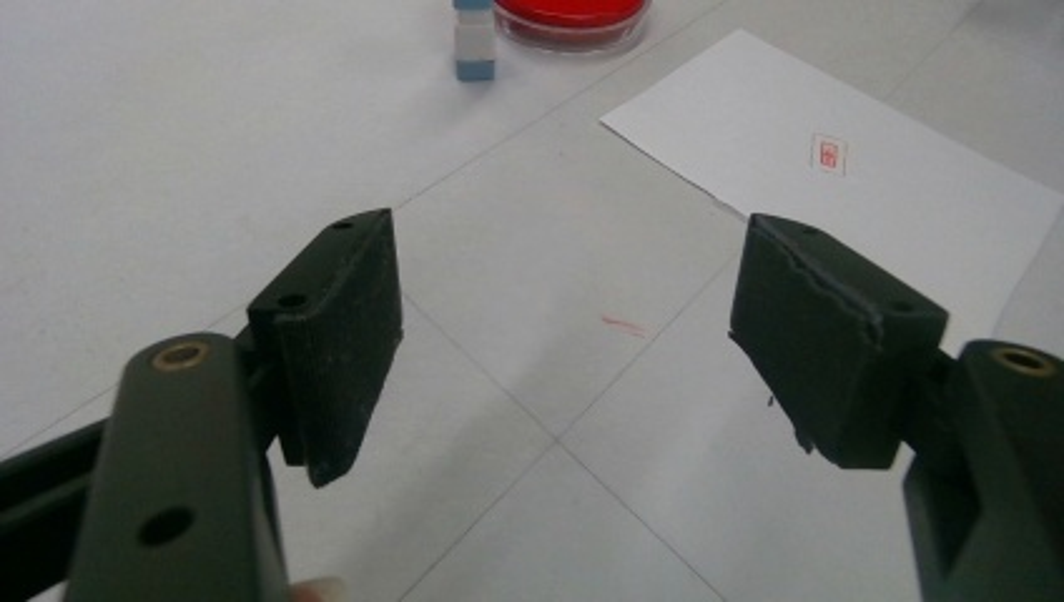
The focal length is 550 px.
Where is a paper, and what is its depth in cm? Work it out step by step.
Location: (776, 139)
Opposite edges: (662, 81), (1018, 281)
Apparent span = √((1018 - 662)² + (281 - 81)²) = 408 px
Actual span ≈ 14.9 cm
Depth = focal length × actual span / apparent span = 550 × 14.9 / 408 = 20.1 cm
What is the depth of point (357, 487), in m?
0.13
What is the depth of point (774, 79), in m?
0.24
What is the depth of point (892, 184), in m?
0.21
